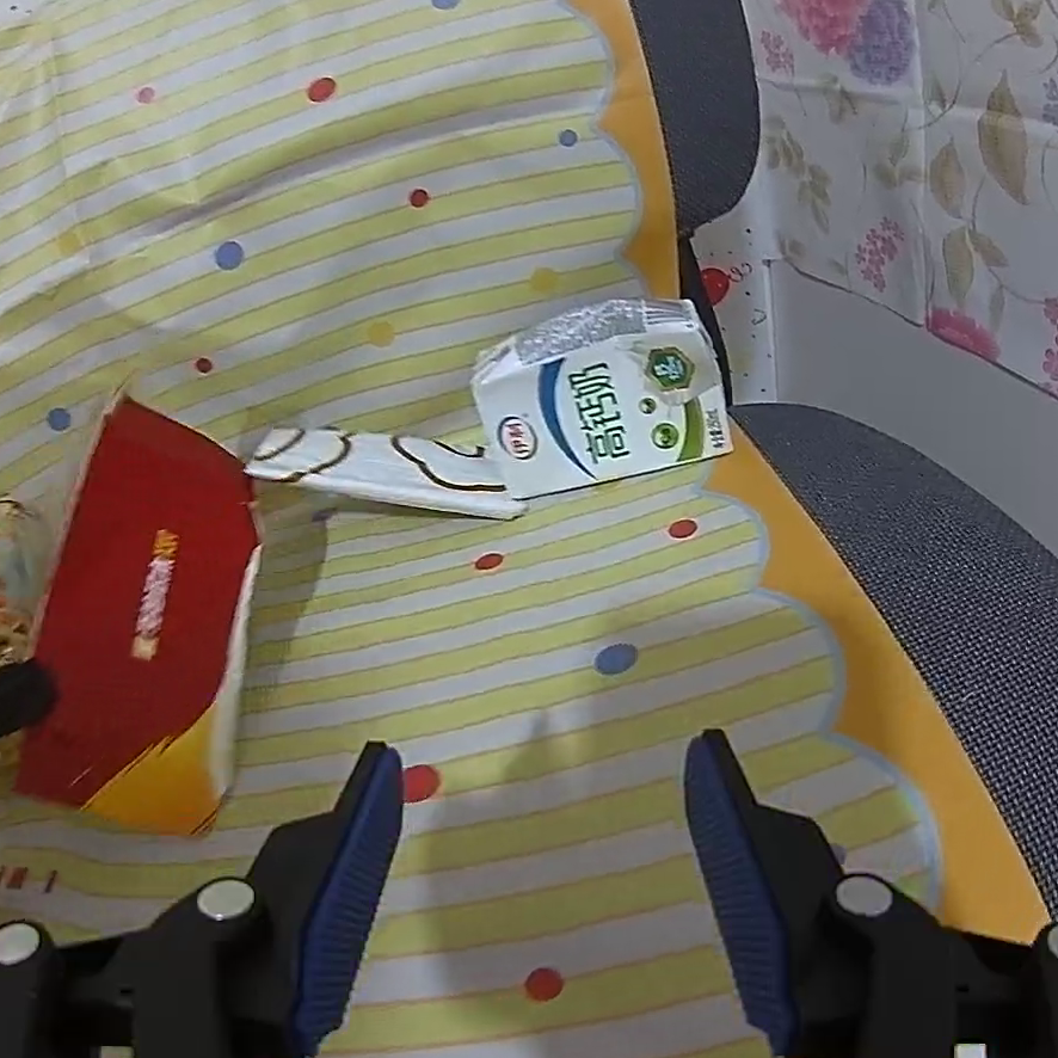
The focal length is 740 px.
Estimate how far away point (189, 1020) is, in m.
0.057
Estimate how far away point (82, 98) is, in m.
0.264
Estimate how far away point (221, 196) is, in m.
0.303
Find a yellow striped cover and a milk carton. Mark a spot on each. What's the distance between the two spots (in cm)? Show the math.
Yellow striped cover: pixel (312, 149), depth ≈ 30.0 cm
Milk carton: pixel (610, 392), depth ≈ 31.2 cm
Offset in the image plane ≈ 18.9 cm
Depth offset = 31.2 - 30.0 = 1.2 cm
Distance = √(offset in the image plane² + depth offset²) = √(18.9² + 1.2²) = 18.9 cm
